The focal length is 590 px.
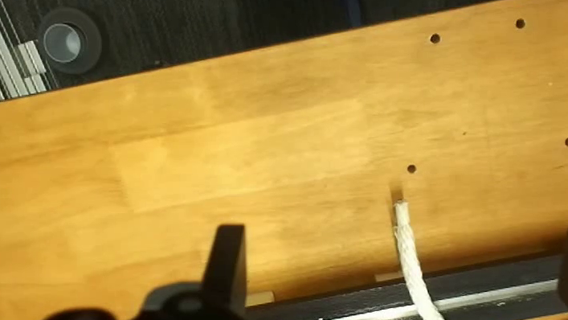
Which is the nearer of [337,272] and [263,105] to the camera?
[263,105]

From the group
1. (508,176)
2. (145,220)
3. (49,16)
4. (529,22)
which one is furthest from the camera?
(49,16)

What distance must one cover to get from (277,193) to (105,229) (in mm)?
196

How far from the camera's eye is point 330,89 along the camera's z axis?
23.34 inches

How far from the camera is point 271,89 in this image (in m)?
0.596

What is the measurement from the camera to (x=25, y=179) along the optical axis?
0.641m

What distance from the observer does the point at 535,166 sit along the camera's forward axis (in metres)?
0.602

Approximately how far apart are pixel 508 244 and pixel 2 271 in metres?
0.568

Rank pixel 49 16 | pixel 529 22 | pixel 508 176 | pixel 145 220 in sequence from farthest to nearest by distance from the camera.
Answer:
pixel 49 16 → pixel 145 220 → pixel 508 176 → pixel 529 22

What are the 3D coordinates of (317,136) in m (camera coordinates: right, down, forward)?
(0.035, -0.024, 0.608)

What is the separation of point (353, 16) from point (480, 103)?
766 millimetres

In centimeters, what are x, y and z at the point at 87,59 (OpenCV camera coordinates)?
(-43.7, -22.2, 133.1)

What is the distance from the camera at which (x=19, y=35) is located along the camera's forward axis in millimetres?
1357

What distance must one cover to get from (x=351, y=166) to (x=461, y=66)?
148mm

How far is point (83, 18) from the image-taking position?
1308 millimetres

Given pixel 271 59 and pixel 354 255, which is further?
pixel 354 255

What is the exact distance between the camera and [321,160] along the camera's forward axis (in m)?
0.615

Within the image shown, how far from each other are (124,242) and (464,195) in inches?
14.70

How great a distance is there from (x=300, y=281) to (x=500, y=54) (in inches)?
12.53

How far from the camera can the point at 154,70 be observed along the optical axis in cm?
59.8

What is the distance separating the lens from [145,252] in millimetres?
659

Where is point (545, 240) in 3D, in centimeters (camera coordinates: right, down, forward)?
(28.1, 8.6, 62.4)

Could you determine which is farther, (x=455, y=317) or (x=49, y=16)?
(x=49, y=16)
